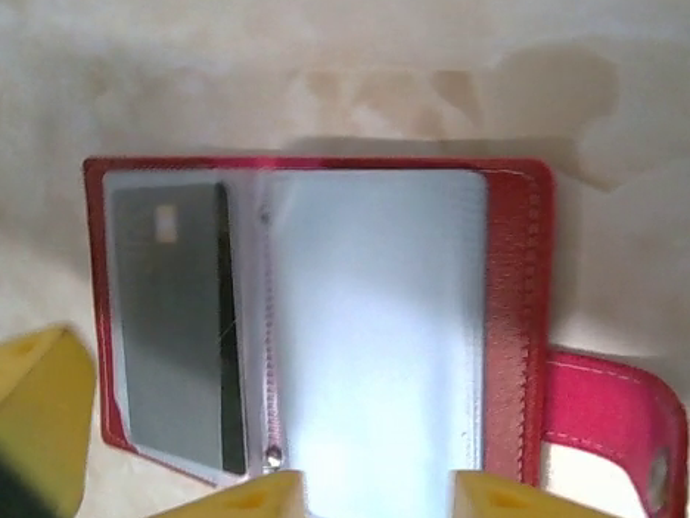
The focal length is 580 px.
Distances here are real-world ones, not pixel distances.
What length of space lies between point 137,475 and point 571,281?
0.182 metres

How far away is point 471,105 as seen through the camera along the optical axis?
0.129 m

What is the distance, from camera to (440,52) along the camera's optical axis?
0.131 metres

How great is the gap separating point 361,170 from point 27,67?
0.156m

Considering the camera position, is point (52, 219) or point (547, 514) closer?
point (547, 514)

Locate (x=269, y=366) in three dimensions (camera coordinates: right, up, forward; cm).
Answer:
(-2.1, -3.0, 16.4)

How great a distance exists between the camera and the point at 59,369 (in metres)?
0.127

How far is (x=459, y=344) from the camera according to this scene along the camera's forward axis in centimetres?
13.5

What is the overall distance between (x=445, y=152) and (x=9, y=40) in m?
0.189

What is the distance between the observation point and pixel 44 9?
0.702 feet

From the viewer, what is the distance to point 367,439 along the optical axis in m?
0.152

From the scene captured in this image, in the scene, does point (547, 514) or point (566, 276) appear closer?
point (547, 514)

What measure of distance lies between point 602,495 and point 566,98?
86 mm

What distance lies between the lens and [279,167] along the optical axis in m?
0.160

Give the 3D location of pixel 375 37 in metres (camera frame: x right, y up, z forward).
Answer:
(0.007, 0.053, 0.140)

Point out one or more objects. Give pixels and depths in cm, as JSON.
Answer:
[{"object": "snap", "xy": [658, 480], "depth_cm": 11.5}]

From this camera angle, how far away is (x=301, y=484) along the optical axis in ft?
0.293

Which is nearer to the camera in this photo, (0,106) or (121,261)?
(121,261)
